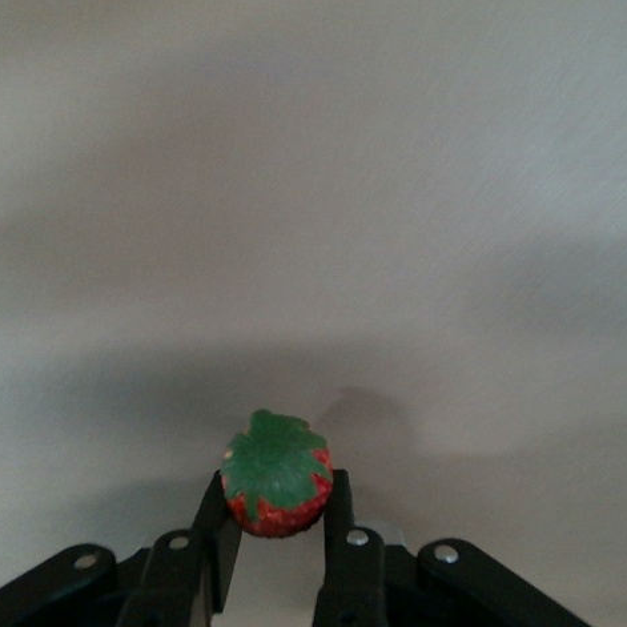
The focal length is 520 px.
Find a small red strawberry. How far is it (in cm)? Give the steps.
Position in the image: (277, 466)
Endpoints: (261, 535), (291, 416)
Size in the image = √((291 − 261)² + (535 − 416)²) = 123 px
Actual size ≈ 3.2 cm
Depth = focal length × actual size / size in the image = 520 × 3.2 / 123 = 13.5 cm
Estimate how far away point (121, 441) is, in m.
0.201
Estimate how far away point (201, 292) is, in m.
0.191
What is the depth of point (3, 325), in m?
0.208
